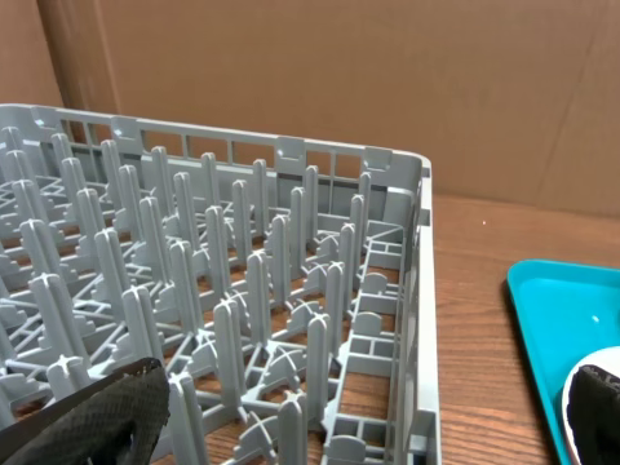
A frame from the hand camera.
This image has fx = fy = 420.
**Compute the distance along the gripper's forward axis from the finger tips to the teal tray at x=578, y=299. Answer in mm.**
275 mm.

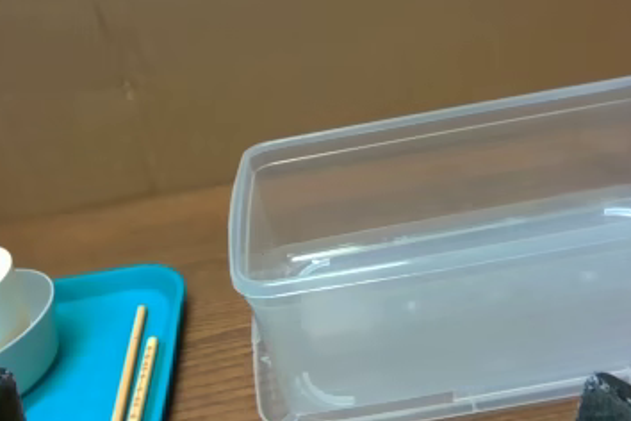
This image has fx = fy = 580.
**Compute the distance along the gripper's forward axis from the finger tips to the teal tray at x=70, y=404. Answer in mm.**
205 mm.

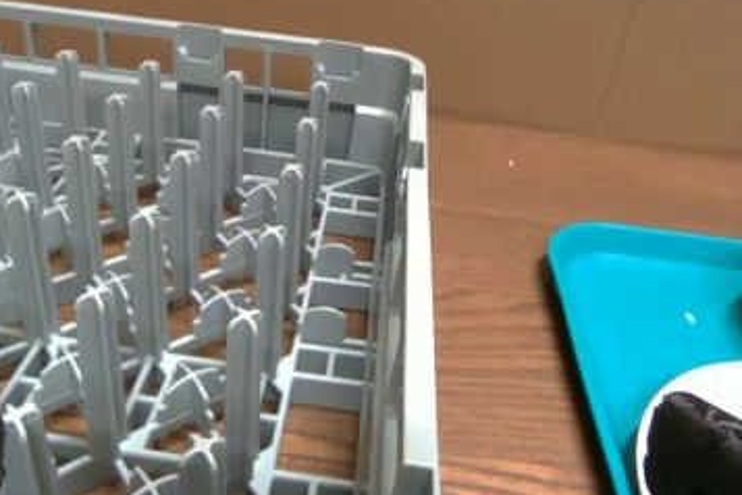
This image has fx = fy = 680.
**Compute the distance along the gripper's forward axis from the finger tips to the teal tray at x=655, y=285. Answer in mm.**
275 mm.

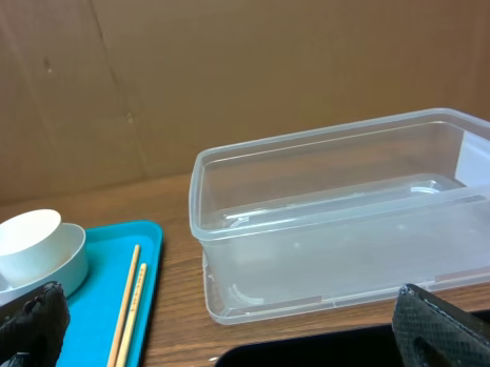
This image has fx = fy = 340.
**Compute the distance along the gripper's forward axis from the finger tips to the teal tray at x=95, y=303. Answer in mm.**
204 mm.

